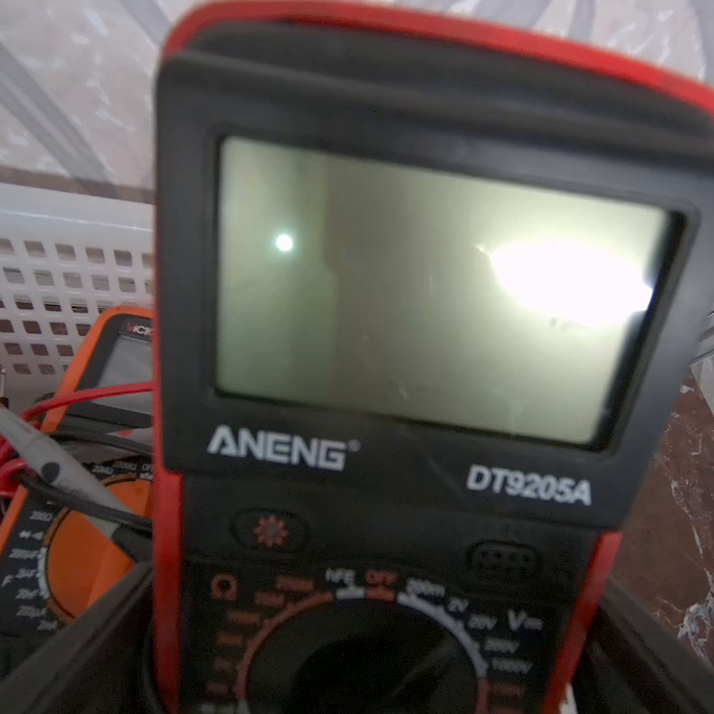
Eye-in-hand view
(1) Which one's closer to my fingers, the red-edged multimeter seen at <454, 204> or the orange multimeter seen at <50, 569>?
Solution: the red-edged multimeter
